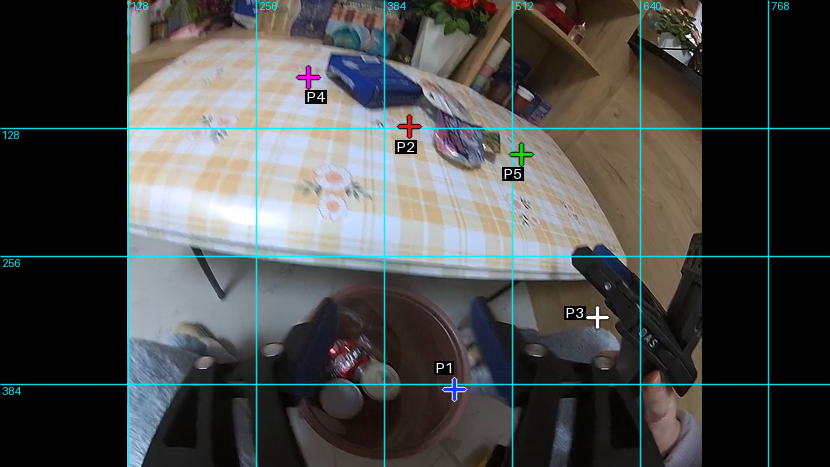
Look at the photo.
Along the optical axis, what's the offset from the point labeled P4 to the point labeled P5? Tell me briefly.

Around 0.156 m, I think.

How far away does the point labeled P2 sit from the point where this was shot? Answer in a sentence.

I'd say 0.365 m.

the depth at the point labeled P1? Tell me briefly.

Depth: 0.331 m.

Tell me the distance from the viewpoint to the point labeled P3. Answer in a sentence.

That's 0.664 m.

